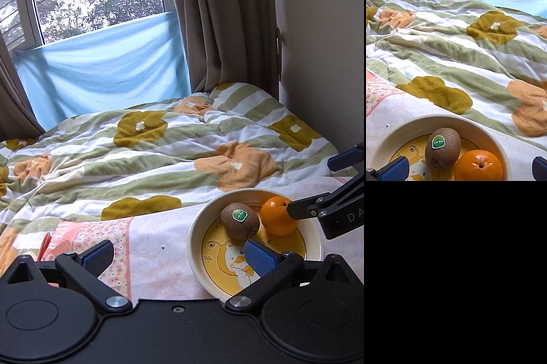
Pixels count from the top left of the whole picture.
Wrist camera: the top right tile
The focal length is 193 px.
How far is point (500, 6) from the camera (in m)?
1.245
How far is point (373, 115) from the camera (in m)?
0.343
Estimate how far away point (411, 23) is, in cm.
92.8
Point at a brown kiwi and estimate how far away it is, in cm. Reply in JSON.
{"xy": [443, 148], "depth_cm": 24.9}
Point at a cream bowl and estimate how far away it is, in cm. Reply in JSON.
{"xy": [385, 141], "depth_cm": 26.9}
